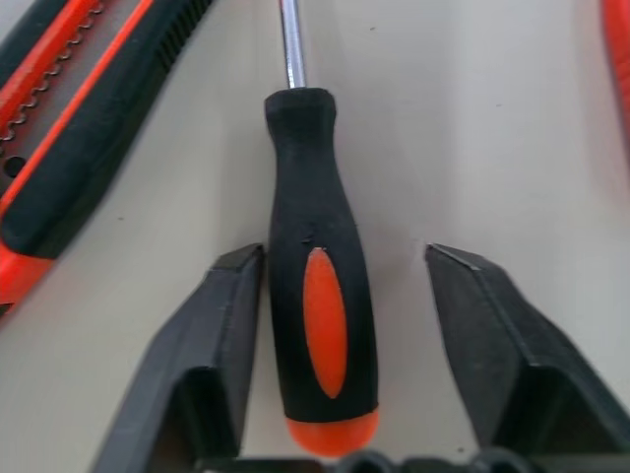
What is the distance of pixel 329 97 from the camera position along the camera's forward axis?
0.097 m

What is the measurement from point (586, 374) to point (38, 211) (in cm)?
11.3

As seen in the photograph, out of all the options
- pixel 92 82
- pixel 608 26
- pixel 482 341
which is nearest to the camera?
pixel 482 341

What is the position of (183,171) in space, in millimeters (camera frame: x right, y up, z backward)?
(-35, 18, -106)

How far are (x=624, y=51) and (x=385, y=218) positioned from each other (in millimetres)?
83

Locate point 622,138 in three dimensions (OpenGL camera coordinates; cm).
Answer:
(9.3, 3.0, -11.4)

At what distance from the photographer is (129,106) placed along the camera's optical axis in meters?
0.097

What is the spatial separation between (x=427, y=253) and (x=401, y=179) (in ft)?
0.077

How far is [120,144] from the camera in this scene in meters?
0.098

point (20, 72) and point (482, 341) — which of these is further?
point (20, 72)

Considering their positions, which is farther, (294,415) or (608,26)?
(608,26)

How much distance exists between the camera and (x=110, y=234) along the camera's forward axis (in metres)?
0.102

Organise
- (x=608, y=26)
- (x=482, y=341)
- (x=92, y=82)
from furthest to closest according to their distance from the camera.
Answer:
(x=608, y=26)
(x=92, y=82)
(x=482, y=341)

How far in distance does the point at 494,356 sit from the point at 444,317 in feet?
0.067

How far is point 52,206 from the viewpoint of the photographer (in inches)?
3.52

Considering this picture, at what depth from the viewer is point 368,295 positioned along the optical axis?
0.092 metres

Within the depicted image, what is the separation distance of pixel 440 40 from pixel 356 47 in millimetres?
26

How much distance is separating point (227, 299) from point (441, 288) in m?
0.049

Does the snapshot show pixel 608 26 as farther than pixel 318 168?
Yes

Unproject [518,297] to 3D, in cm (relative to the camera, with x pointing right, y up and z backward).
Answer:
(3.8, -1.1, -7.1)

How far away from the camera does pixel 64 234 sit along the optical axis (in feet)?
0.313

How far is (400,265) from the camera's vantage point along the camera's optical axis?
0.106 meters

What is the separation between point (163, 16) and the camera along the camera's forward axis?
0.322ft
